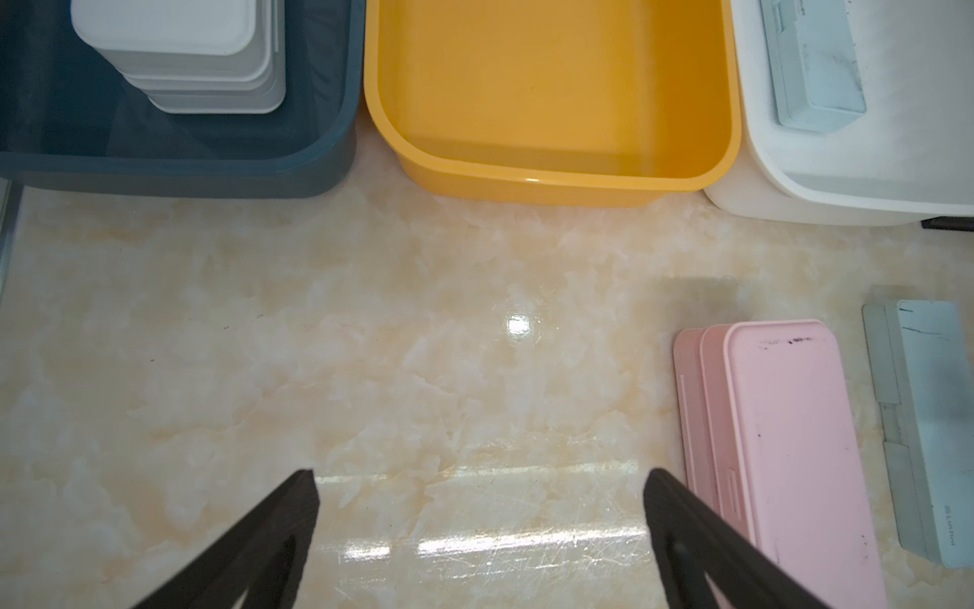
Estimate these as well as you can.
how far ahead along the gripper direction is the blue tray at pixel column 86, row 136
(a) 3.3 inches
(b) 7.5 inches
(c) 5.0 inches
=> (b)
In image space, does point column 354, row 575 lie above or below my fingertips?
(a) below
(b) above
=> (a)
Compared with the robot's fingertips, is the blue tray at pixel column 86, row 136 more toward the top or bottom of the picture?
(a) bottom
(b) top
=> (b)
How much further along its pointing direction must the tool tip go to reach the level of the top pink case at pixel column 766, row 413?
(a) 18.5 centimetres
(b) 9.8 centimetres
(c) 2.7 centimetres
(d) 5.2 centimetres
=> (b)
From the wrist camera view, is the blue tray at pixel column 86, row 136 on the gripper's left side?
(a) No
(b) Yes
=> (b)
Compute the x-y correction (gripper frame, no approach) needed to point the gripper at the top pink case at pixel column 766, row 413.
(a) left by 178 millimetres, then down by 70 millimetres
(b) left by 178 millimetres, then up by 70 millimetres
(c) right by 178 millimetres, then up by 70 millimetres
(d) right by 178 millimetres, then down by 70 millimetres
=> (d)
